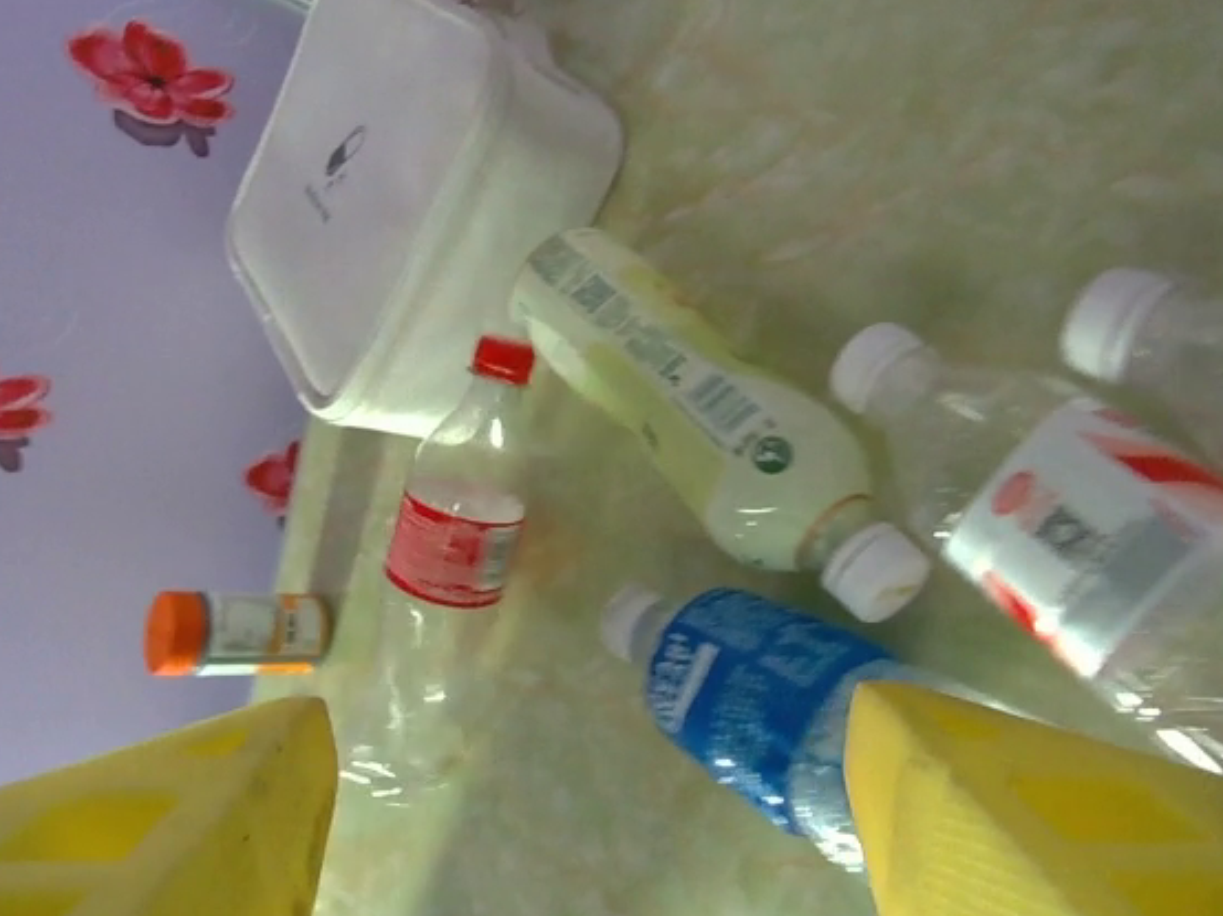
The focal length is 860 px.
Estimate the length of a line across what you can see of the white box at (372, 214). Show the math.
Actual size ≈ 23.8 cm
Edge pixels: (275, 349), (515, 19)
Apparent size = √((515 - 275)² + (349 - 19)²) = 408 px
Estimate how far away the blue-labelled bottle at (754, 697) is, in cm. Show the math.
Actual size ≈ 6.3 cm
Edge pixels: (713, 778), (800, 612)
Apparent size = √((800 - 713)² + (778 - 612)²) = 187 px
Distance = focal length × actual size / apparent size = 860 × 6.3 / 187 = 29.0 cm
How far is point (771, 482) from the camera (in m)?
0.29
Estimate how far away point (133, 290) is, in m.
0.66
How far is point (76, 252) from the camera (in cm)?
62.8
